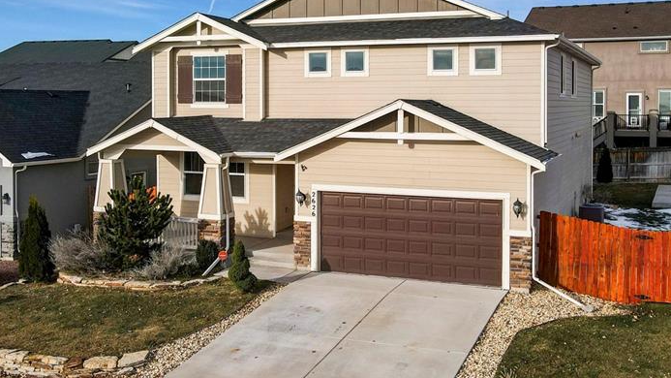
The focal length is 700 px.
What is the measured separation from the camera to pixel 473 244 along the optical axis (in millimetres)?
14730

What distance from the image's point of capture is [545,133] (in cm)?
1642

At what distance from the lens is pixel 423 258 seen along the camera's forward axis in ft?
49.8

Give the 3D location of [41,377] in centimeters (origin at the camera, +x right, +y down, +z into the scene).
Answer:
(-454, 290, 1093)

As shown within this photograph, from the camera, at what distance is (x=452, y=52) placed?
1712cm

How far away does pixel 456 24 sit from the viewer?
59.3 ft

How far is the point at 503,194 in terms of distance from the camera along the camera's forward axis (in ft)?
47.1

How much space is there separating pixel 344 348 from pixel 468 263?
446cm

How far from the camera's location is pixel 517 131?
16.5m

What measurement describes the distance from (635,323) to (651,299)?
5.16ft

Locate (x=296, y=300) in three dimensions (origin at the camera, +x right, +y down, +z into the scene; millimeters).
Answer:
(-759, 2185, 13787)

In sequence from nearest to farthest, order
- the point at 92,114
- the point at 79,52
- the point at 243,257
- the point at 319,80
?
the point at 243,257 → the point at 319,80 → the point at 92,114 → the point at 79,52

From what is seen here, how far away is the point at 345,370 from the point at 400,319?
2391 millimetres

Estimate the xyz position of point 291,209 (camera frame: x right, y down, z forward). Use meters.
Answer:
(-1.27, 0.60, 20.33)

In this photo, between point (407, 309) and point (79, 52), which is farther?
point (79, 52)

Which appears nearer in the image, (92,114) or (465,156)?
(465,156)

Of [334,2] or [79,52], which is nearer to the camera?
[334,2]

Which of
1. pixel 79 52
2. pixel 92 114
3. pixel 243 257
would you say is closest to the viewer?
pixel 243 257

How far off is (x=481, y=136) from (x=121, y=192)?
810 cm

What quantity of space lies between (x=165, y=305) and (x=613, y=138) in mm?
30789

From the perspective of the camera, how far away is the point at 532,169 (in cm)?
1408

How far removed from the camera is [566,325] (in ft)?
39.8

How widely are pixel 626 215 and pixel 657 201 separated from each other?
3680mm
